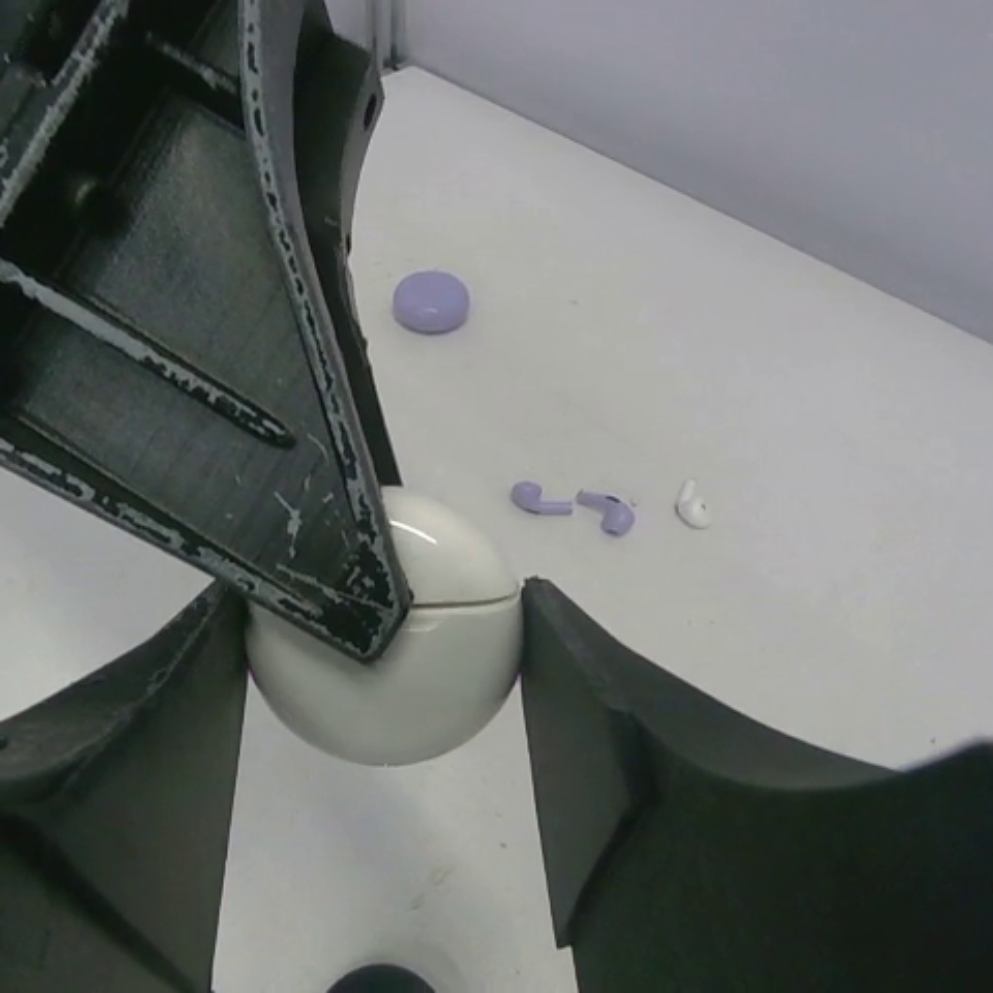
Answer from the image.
the lavender case located at (431, 301) grip opening: 49 mm
proximity winner the white round charging case located at (425, 675) vs the white earbud: the white round charging case
